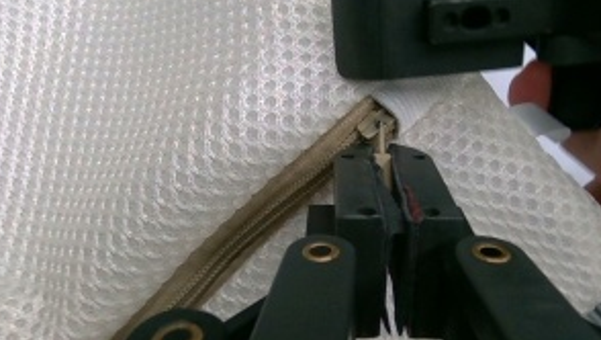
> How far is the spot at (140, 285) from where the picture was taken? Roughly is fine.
6 in or so.
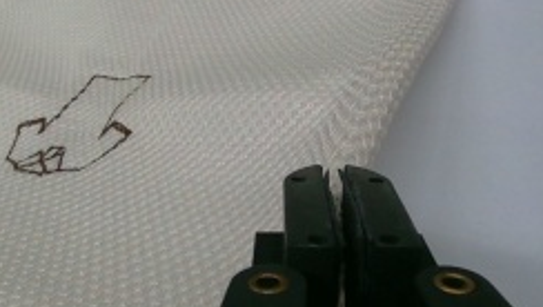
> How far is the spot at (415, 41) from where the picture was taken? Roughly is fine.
7 in or so.
